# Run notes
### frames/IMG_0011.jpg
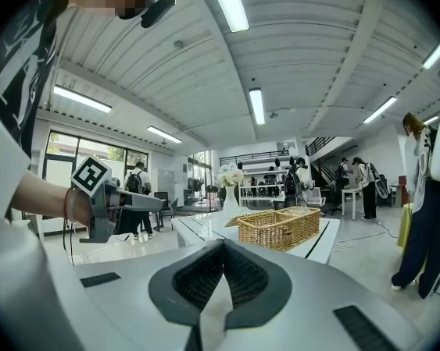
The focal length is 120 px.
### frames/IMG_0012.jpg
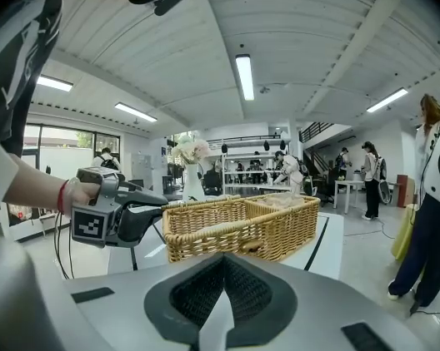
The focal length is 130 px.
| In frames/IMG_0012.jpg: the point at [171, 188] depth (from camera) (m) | 5.01 |
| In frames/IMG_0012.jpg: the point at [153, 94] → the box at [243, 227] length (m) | 3.53 |
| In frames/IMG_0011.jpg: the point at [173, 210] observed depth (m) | 2.91 |
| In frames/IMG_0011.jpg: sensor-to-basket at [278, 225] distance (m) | 0.27 |
